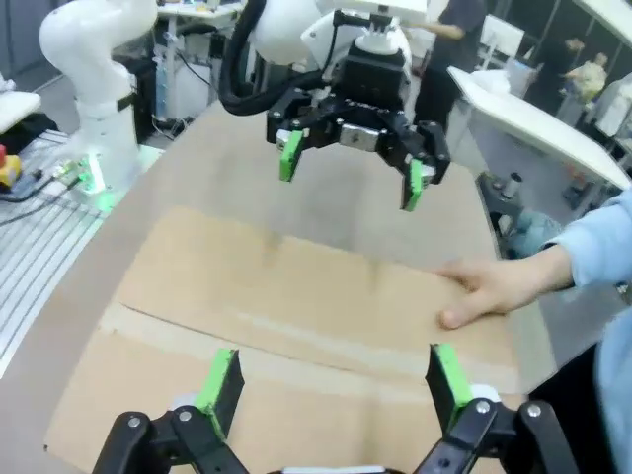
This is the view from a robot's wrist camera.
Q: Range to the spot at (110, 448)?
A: About 7.7 cm.
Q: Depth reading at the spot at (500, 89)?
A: Somewhere near 141.7 cm.
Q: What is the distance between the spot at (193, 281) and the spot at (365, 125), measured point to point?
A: Approximately 19.4 cm.
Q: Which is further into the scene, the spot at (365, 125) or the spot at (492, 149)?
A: I think the spot at (492, 149).
